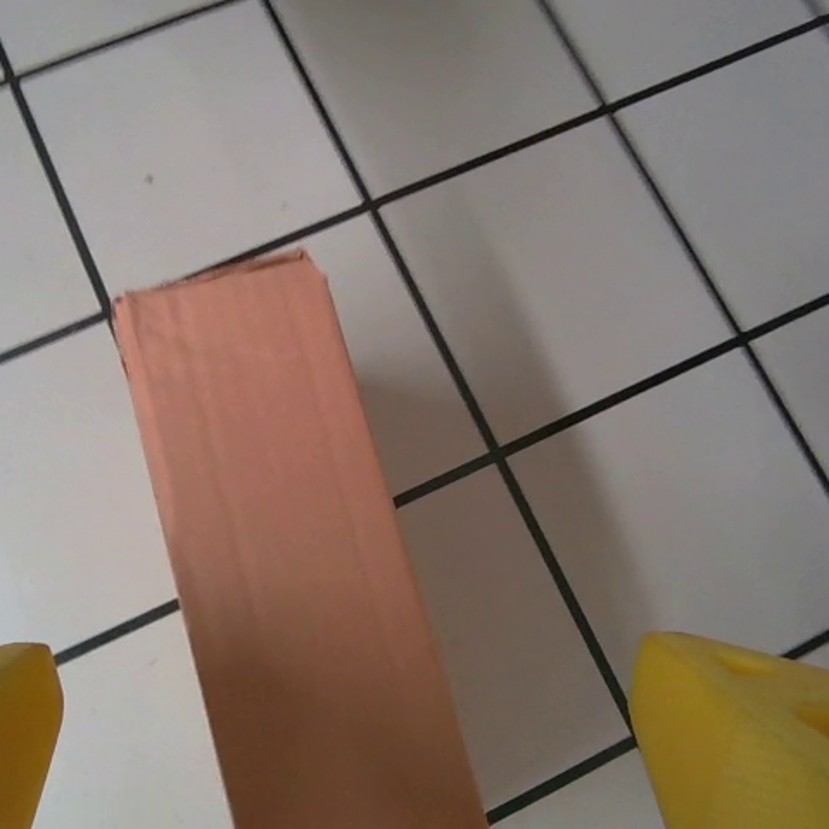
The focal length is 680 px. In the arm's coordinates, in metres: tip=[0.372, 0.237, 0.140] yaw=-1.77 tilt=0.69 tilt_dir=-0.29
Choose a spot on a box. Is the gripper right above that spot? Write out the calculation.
Box: at (266, 553)
Spot straight below the gripper: (328, 653)
Offset right in the picture ~ -0.011 m
Offset up in the picture ~ 0.017 m
Picture right, in the arm's axes = (cos(yaw), sin(yaw)) = (cos(-1.77), sin(-1.77)) = (-0.198, -0.980)
Picture up, in the arm's axes = (-sin(yaw), cos(yaw)) = (0.980, -0.198)
Move = offset right * picture right + offset up * picture up = -0.011 * (-0.198, -0.980) + 0.017 * (0.980, -0.198) = (0.019, 0.007) m
Target = tip + move = (0.372, 0.237) + (0.019, 0.007) = (0.391, 0.244) m
Length of the move = sqrt(0.019**2 + 0.007**2) = 0.02025 m
Lined up (within 0.02 m)? 0.02025 >= 0.02, so no
